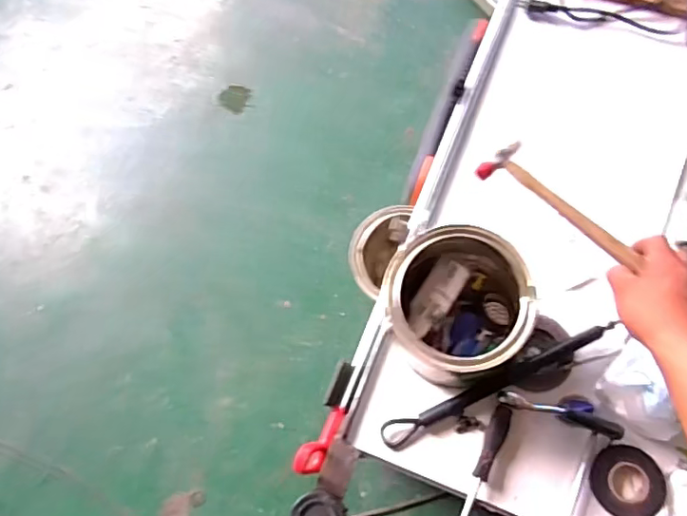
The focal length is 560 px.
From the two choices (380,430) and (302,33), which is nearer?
(380,430)

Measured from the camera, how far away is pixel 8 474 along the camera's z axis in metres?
1.396

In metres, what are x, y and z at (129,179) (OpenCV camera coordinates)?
(-0.608, -0.226, 1.617)

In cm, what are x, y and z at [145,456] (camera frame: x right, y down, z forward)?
(-47.0, 47.2, 138.2)

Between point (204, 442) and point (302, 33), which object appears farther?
point (302, 33)

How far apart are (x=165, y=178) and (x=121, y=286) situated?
32.5cm

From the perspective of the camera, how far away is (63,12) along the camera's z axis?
1809mm

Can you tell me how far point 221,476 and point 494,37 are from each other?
1132mm

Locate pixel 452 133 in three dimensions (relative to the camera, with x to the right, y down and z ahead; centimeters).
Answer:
(16.4, -18.7, 83.2)

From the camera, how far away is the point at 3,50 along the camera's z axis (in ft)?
5.751

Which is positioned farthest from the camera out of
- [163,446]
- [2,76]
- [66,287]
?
[2,76]

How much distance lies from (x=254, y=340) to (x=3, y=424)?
2.075 ft

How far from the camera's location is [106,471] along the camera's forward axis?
1.378 m

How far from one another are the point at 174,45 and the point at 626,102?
1388 mm

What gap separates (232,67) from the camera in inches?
66.59

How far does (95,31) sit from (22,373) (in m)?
1.051

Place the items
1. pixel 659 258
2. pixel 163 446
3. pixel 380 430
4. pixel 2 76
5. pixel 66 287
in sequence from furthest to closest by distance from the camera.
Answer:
pixel 2 76, pixel 66 287, pixel 163 446, pixel 380 430, pixel 659 258

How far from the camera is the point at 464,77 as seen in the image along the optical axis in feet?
2.831

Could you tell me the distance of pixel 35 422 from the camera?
1418 millimetres

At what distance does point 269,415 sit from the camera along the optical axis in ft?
4.639

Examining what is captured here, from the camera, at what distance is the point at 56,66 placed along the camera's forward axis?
1734 mm

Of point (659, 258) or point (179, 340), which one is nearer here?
point (659, 258)

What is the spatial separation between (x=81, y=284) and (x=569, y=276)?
1280 mm
